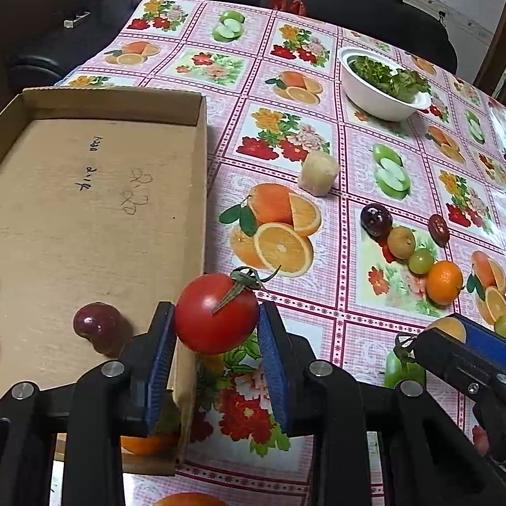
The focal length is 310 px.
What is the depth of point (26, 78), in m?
1.00
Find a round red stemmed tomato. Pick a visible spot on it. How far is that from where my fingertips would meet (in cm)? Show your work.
Where the fingertips would meet: pixel (215, 311), depth ≈ 13.1 cm
Round red stemmed tomato: pixel (216, 320), depth ≈ 10.4 cm
Forward = object depth − fingertip depth = 10.4 − 13.1 = -2.7 cm
Right of the fingertips ≈ 0.0 cm
Down from the fingertips ≈ -0.4 cm
Distance = √(forward² + right² + down²) = √((-2.7)² + 0.0² + (-0.4)²) = 2.7 cm
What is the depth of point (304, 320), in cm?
19.4
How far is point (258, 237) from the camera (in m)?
0.23
